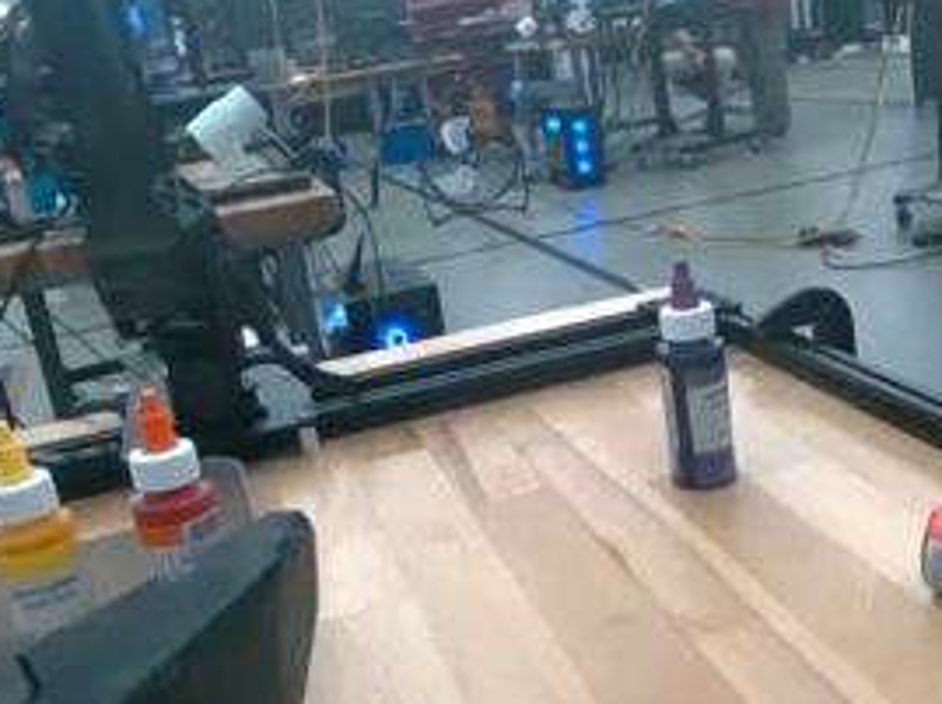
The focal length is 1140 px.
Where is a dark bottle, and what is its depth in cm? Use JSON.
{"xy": [698, 401], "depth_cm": 58.3}
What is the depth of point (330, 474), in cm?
69.9
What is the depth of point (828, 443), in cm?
63.1
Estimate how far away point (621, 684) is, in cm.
44.1
